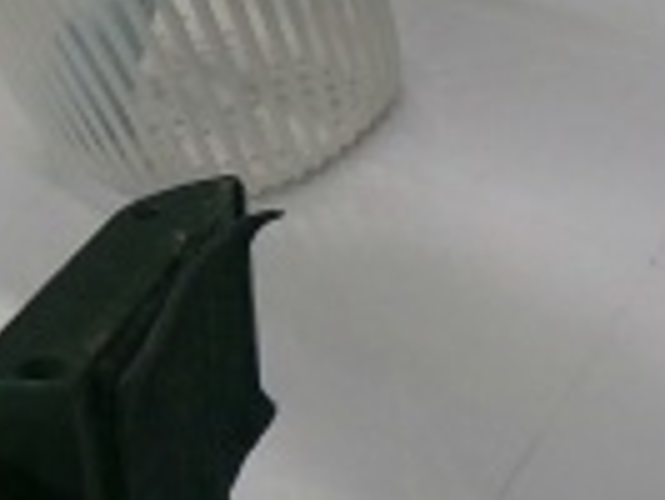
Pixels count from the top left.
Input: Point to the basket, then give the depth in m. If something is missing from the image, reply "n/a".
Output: (x=147, y=2), 0.264 meters
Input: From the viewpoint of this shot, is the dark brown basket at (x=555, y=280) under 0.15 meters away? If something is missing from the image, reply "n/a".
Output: n/a
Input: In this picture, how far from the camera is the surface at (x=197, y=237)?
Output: 0.092 meters
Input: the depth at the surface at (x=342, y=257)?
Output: 0.300 meters
